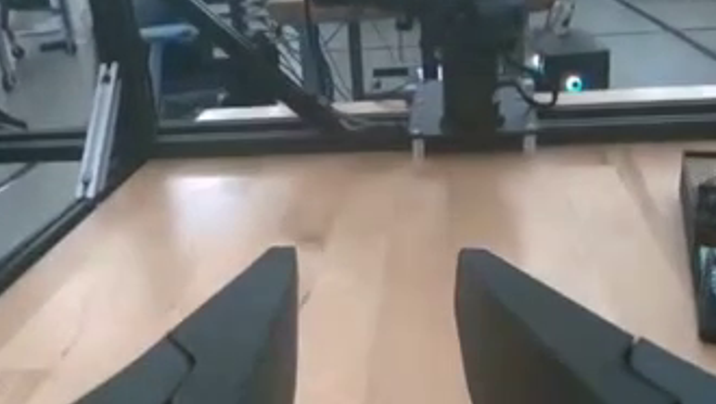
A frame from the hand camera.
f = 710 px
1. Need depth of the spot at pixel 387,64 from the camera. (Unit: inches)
roughly 135.1 in
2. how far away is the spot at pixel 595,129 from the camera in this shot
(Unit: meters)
roughly 0.679 m
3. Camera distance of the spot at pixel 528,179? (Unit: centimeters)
roughly 61.0 cm
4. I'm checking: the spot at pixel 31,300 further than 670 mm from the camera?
no
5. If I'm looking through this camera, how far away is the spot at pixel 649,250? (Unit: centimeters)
roughly 48.5 cm
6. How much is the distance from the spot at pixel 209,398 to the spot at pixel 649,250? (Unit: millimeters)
roughly 472 mm
